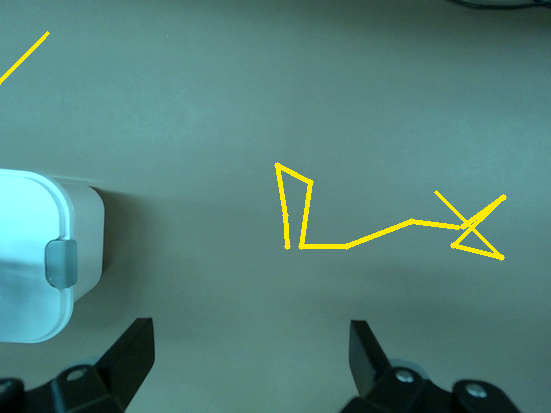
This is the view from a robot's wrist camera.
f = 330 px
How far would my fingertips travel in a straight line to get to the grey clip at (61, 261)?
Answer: roughly 391 millimetres
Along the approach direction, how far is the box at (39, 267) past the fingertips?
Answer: roughly 280 millimetres
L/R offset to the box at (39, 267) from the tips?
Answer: left 308 millimetres
